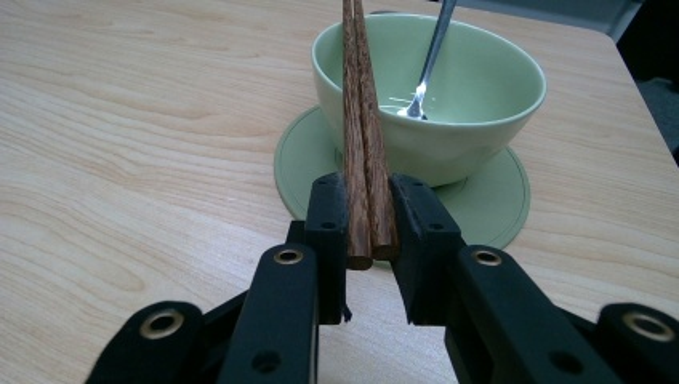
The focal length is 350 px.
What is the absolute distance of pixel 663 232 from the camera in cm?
20.0

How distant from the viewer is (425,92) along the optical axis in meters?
0.216

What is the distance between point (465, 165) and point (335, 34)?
10.8 centimetres

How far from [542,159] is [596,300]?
4.12 inches

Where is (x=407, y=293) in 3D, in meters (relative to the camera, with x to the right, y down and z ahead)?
(0.016, 0.024, 0.081)

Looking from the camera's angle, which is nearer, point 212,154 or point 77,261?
point 77,261

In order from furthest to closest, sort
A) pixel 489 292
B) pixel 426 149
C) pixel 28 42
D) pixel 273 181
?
pixel 28 42, pixel 273 181, pixel 426 149, pixel 489 292

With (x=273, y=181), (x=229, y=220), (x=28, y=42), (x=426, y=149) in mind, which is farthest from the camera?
(x=28, y=42)

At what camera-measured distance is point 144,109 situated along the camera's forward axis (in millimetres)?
254

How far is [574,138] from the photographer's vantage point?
0.259m

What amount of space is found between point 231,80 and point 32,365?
224 millimetres

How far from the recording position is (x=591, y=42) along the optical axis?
0.386 metres

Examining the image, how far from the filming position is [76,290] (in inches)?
6.17

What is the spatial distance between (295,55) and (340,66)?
0.441 ft

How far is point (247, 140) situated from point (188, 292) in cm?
11.2

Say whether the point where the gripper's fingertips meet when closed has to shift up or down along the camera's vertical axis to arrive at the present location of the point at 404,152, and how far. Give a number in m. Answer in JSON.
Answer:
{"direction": "up", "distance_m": 0.024}

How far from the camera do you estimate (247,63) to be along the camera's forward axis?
0.310 m

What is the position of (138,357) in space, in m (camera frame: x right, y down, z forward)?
(-0.029, 0.024, 0.049)

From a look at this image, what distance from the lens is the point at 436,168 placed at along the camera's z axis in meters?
0.166

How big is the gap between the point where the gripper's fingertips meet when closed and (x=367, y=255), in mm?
31

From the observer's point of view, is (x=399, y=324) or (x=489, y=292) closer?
(x=489, y=292)

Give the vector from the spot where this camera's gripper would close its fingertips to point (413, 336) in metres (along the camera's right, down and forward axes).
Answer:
(0.024, 0.056, 0.038)

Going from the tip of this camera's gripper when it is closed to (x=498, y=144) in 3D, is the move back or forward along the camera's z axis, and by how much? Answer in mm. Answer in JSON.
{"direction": "forward", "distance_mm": 48}

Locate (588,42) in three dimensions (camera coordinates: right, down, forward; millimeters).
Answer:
(279, -167, 385)

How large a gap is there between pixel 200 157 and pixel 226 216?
0.180ft

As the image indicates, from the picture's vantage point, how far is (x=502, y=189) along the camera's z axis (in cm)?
21.0

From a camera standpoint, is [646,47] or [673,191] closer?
[673,191]
